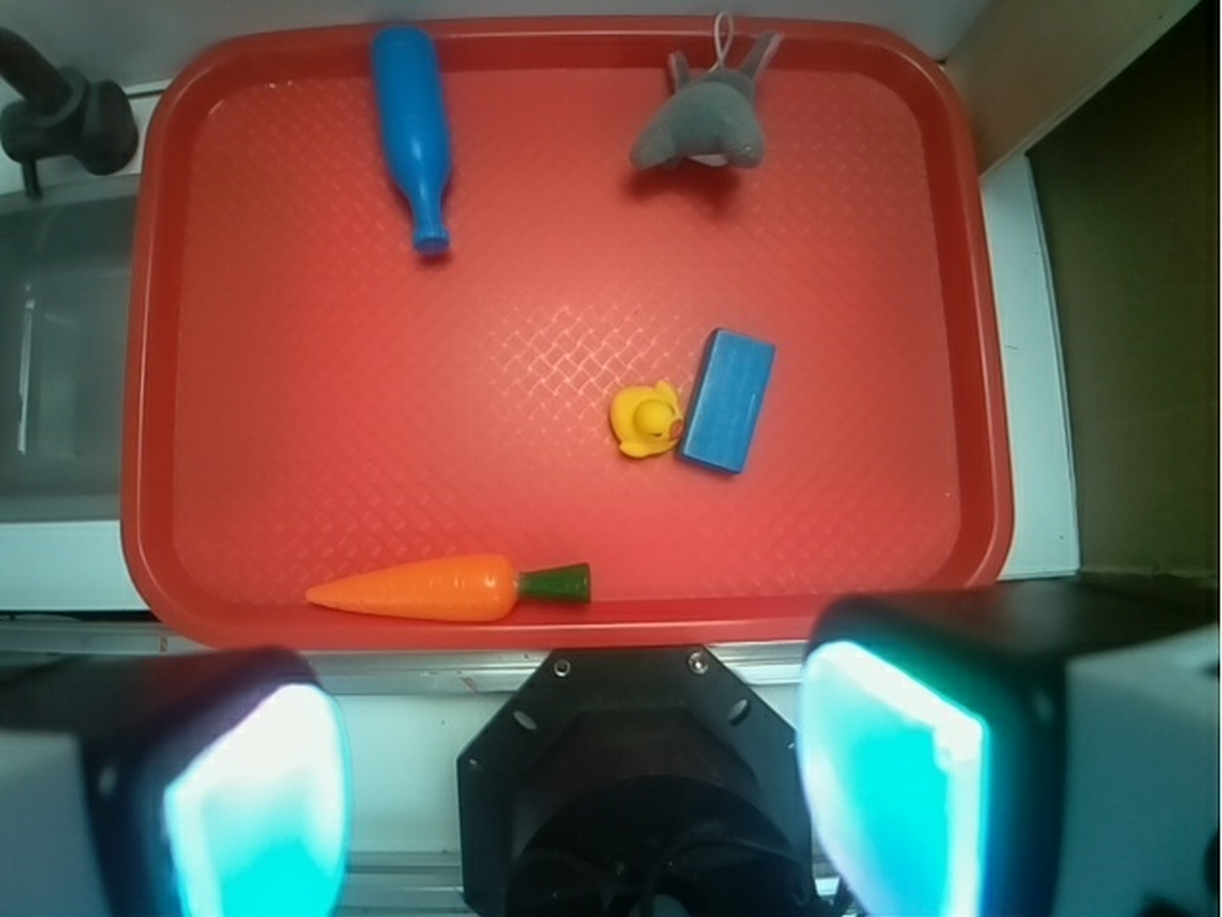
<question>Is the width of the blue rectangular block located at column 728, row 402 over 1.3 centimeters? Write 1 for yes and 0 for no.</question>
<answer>1</answer>
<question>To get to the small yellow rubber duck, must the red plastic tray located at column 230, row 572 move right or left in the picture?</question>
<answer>right</answer>
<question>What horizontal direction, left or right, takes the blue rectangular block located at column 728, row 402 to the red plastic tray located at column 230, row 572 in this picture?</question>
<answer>left</answer>
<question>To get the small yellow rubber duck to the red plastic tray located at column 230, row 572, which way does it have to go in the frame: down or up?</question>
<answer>down</answer>
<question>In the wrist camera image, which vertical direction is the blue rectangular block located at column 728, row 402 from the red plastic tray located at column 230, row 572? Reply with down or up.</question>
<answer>up</answer>
